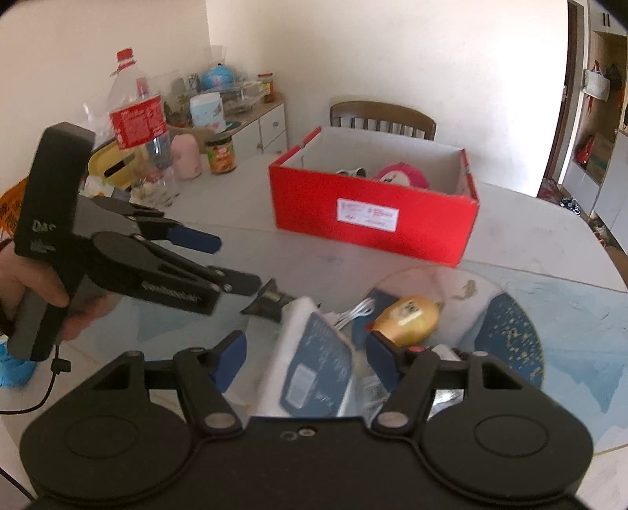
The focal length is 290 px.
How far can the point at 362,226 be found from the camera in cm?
38.5

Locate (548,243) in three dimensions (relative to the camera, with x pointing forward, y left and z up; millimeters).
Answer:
(401, -438, 45)

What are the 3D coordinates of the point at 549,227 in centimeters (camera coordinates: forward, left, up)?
(43.7, -48.5, 8.2)

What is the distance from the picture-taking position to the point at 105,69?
22.05 inches

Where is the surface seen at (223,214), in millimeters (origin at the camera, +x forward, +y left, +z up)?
(490, 149, 95)

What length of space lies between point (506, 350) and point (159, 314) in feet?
1.376

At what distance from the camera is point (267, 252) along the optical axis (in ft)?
1.336

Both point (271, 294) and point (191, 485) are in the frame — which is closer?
point (191, 485)

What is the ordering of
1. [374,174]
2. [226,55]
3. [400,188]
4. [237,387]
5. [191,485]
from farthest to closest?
1. [226,55]
2. [374,174]
3. [400,188]
4. [237,387]
5. [191,485]

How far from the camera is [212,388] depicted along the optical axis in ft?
0.224

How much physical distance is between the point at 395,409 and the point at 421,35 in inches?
50.50

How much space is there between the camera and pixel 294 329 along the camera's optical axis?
22.7 cm

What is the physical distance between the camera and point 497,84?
0.843 m

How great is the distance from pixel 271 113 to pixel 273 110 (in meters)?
0.029

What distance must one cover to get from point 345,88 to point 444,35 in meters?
0.496

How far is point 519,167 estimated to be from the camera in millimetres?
1051

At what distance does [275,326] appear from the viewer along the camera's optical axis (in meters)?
0.292

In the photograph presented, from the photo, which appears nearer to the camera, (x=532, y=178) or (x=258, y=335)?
(x=258, y=335)

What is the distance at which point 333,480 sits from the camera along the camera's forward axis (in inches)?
1.60

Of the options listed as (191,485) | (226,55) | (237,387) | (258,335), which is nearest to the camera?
(191,485)

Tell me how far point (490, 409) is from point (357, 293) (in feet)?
0.961

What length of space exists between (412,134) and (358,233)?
86.3 centimetres

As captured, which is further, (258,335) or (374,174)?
(374,174)
